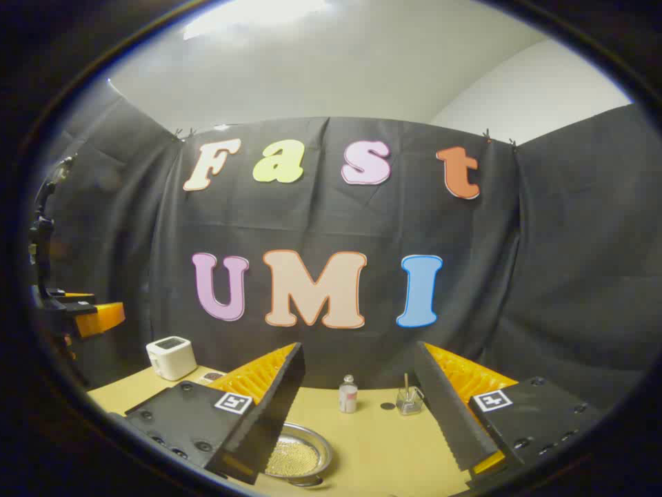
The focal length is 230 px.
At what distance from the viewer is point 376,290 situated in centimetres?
73.9

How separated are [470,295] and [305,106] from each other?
7.978 ft

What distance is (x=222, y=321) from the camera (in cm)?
75.9

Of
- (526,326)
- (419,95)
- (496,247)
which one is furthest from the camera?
(419,95)

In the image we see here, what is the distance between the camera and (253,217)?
776 millimetres

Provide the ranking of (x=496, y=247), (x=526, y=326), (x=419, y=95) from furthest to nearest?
(x=419, y=95) → (x=496, y=247) → (x=526, y=326)

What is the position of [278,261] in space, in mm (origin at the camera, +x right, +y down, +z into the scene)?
(-185, 52, 756)

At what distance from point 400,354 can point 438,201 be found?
683 millimetres

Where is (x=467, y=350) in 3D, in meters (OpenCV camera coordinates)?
(0.556, 0.488, 0.703)

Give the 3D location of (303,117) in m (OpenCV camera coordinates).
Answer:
(-0.144, -0.662, 0.828)

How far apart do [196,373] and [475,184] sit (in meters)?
1.55

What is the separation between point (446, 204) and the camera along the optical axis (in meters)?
0.75

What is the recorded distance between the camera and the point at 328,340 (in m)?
0.74

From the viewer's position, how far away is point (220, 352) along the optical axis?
752 mm

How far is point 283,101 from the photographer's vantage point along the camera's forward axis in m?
1.81

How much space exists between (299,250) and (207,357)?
694mm

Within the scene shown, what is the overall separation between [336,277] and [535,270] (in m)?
0.77

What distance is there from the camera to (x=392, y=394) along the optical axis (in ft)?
2.27

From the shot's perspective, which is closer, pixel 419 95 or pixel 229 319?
pixel 229 319

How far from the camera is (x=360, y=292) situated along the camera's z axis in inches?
29.13

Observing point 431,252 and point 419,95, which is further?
point 419,95

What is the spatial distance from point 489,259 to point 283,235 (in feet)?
2.61
